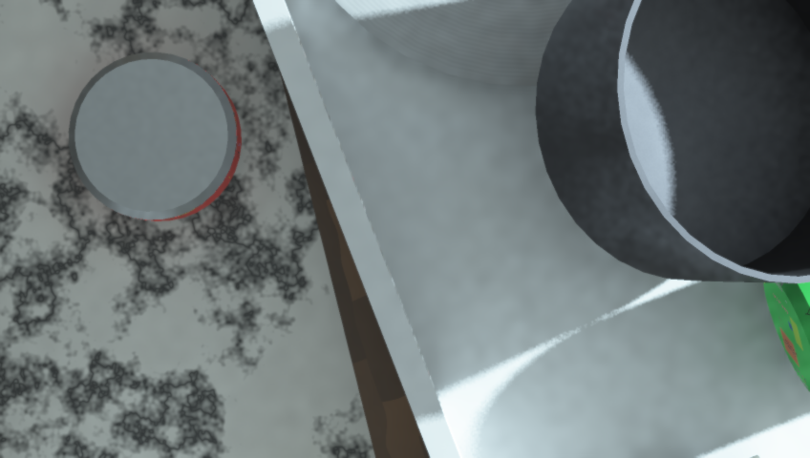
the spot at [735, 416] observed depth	0.90 m
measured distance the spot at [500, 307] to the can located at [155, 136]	0.20 m
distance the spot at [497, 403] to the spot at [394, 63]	0.18 m
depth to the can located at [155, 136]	0.87 m
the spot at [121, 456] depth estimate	0.90 m
